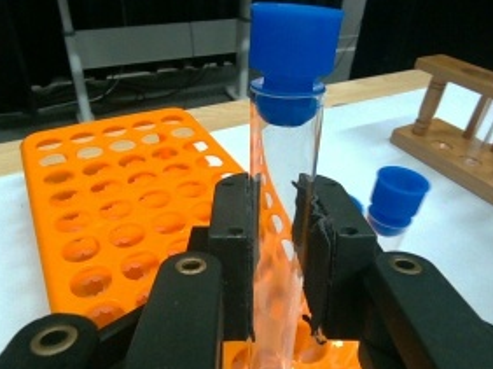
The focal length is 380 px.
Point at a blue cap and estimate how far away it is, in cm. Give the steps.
Position in the image: (402, 186)
Edges: (374, 191), (415, 211)
Size in pixels = √((415 − 374)² + (211 − 191)²) = 46 px
True size ≈ 1.4 cm
Depth = focal length × true size / size in pixels = 380 × 1.4 / 46 = 11.6 cm
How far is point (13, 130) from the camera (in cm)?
160.8
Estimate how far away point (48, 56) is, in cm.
186.3
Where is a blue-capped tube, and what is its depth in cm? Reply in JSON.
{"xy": [294, 30], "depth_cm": 5.5}
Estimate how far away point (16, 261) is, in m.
0.237
